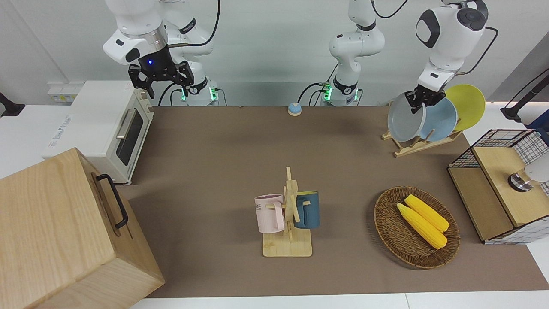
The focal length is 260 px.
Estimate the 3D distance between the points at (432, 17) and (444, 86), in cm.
20.6
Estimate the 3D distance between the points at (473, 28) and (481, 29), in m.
0.021
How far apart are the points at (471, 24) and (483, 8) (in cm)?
13.9
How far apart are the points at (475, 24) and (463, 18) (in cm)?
3.0
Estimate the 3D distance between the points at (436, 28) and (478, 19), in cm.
9.1
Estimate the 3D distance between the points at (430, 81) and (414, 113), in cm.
21.0
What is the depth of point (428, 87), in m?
0.761
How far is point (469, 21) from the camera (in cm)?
64.5
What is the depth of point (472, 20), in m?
0.645
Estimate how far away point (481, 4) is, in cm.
71.9
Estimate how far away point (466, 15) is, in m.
0.652
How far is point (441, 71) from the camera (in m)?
0.749
